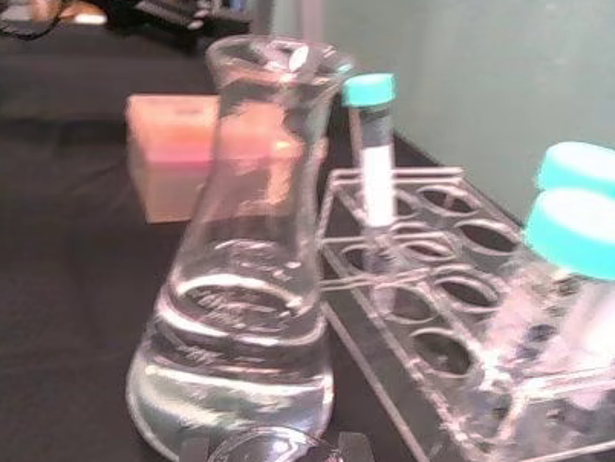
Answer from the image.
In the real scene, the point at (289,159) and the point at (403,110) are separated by 103 cm, point to point.
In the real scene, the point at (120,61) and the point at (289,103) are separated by 53 cm, point to point.
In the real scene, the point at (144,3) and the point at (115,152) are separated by 17 cm, point to point.
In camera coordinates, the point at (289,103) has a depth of 17 cm.
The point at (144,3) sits 30 cm from the camera.
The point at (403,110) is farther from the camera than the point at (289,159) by 99 cm.
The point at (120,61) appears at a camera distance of 64 cm.
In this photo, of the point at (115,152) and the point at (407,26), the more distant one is the point at (407,26).
